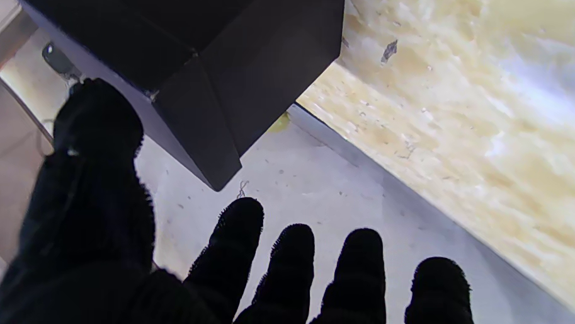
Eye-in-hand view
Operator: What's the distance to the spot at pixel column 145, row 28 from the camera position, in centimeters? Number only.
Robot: 16.9
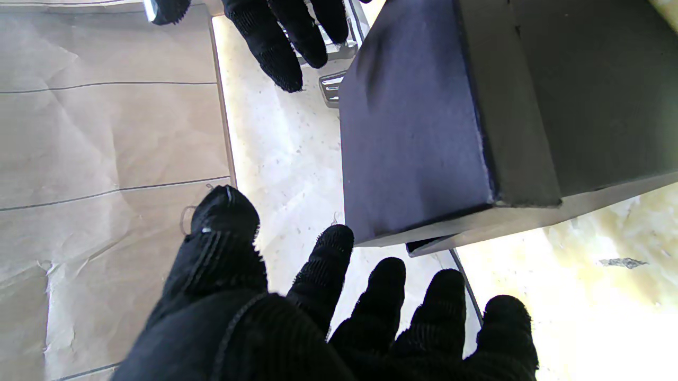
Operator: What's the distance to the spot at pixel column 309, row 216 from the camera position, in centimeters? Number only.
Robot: 48.2
